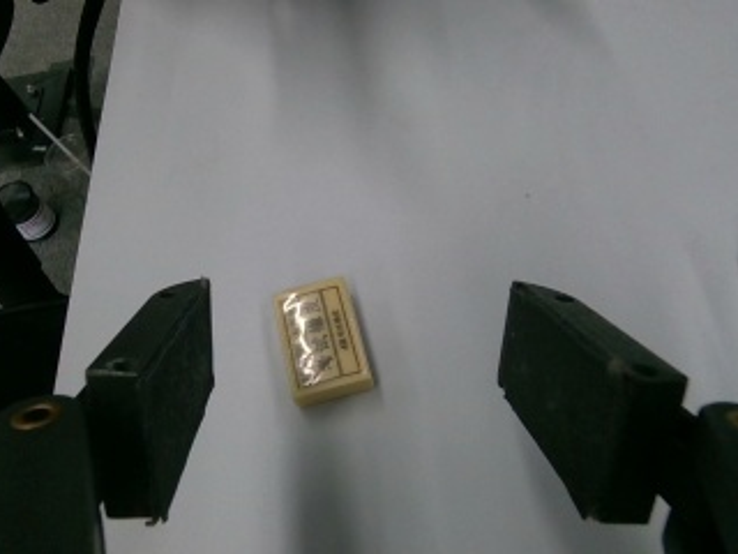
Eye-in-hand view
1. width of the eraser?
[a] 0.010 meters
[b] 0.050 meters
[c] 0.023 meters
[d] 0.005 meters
[c] 0.023 meters
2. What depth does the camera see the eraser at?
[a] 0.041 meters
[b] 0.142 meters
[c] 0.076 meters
[b] 0.142 meters
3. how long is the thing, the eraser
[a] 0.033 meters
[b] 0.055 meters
[a] 0.033 meters
